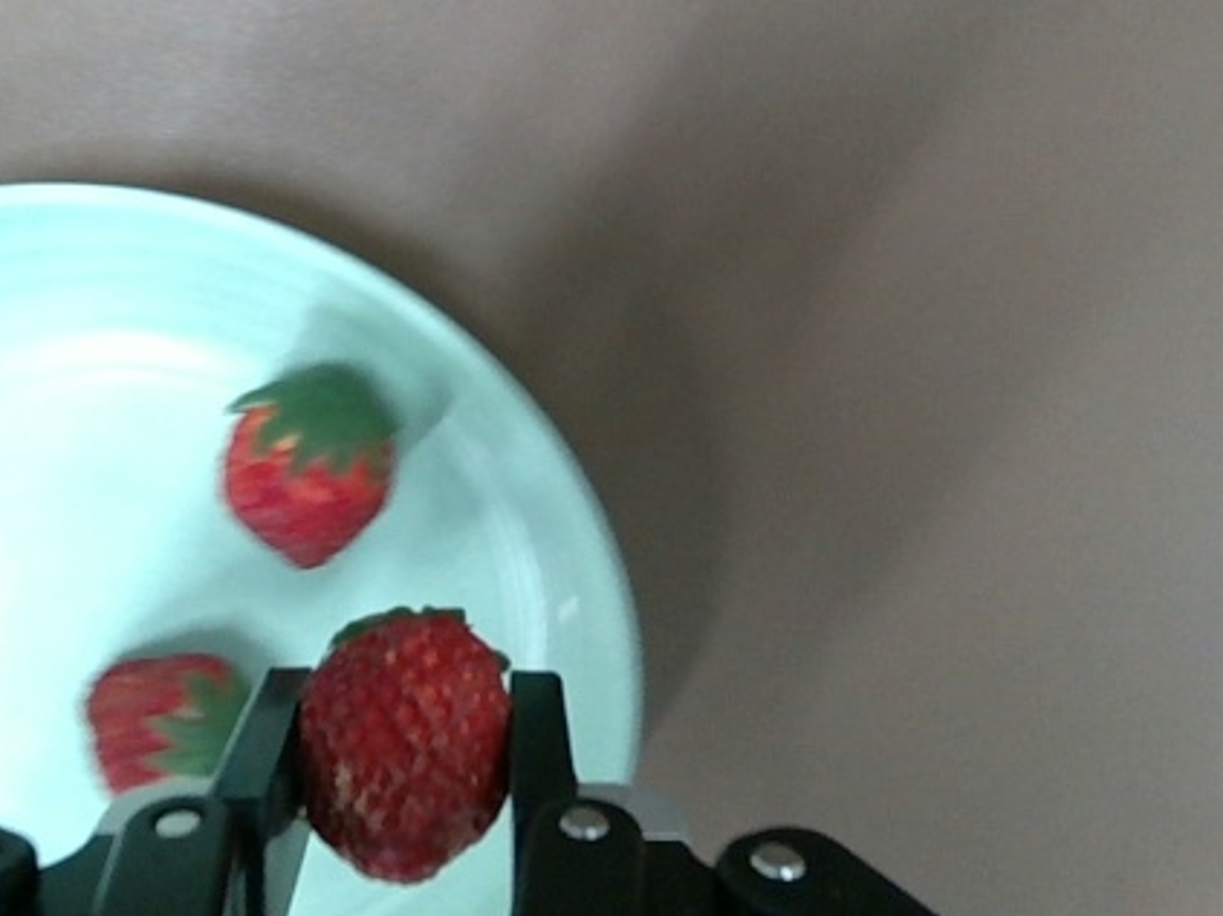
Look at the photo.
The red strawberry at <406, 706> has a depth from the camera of 13.4 cm.
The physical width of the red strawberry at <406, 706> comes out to 2.5 cm.
